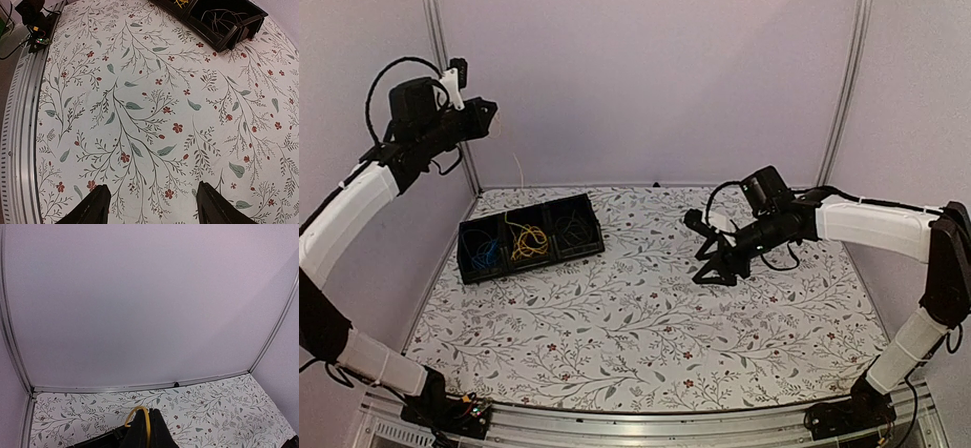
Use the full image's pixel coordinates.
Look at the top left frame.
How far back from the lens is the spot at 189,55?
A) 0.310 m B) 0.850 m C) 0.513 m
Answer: A) 0.310 m
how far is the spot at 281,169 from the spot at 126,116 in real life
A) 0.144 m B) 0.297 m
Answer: B) 0.297 m
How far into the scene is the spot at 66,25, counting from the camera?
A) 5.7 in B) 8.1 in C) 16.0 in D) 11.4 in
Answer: C) 16.0 in
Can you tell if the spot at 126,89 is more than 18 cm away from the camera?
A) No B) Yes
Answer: B) Yes
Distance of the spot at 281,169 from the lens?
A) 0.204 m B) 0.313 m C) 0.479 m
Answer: A) 0.204 m
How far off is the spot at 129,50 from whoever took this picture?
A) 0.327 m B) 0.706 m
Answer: A) 0.327 m
